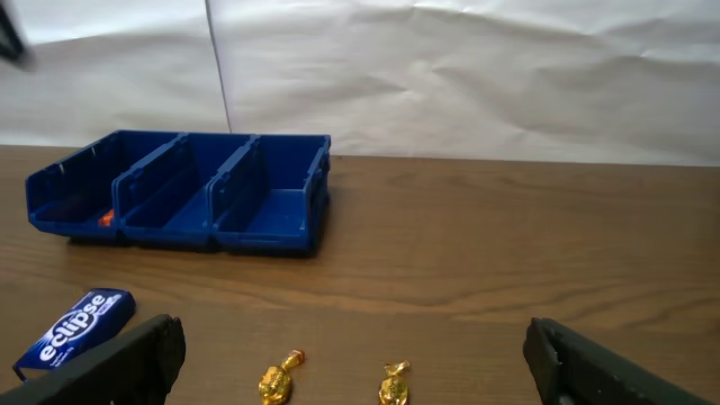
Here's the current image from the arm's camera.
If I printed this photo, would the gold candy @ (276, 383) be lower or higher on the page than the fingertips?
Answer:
Lower.
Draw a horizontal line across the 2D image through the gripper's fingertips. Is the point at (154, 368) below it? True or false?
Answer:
True.
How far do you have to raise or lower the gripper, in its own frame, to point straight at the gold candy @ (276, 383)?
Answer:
Down by 6.0 inches.
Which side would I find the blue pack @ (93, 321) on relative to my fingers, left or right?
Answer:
Left.
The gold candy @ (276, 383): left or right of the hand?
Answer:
Left.
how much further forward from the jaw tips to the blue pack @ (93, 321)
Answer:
5.0 inches.
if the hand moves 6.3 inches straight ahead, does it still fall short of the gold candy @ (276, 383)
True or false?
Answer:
False.
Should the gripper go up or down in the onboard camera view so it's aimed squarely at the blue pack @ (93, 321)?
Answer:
Down.
